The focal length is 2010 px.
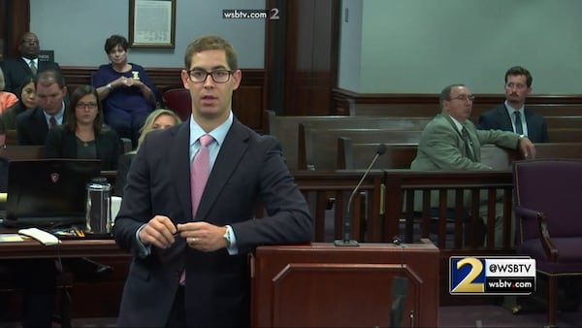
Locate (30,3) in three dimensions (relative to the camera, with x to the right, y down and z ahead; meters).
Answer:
(-2.80, -1.72, 21.56)

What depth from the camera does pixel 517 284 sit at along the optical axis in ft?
15.4

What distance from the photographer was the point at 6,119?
14.2 meters

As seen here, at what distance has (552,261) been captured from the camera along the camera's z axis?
10.4 metres

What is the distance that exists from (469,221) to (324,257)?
6.97 metres

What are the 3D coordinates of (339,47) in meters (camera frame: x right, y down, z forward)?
(0.48, -1.15, 19.73)

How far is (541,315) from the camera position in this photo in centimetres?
1105

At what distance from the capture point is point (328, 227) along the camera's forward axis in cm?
1475

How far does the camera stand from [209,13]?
902 inches

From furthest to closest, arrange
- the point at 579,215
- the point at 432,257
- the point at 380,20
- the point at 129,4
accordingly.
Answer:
the point at 129,4 → the point at 380,20 → the point at 579,215 → the point at 432,257

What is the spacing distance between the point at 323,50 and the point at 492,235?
9.16 meters

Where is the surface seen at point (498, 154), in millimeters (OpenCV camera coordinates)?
(1381, -61, 13398)

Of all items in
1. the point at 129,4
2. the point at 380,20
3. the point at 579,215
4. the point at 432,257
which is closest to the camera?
the point at 432,257

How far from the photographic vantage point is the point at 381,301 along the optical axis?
4.85m

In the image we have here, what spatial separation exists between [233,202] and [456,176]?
20.1 ft

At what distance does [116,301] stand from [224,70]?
5470 millimetres

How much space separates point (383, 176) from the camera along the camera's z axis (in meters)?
10.8

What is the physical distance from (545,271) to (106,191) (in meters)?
3.17

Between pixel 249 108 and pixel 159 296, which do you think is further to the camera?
pixel 249 108

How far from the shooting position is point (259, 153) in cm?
525

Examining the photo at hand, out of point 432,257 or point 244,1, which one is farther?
point 244,1

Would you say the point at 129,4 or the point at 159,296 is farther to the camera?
the point at 129,4

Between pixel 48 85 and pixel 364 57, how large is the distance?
599 centimetres
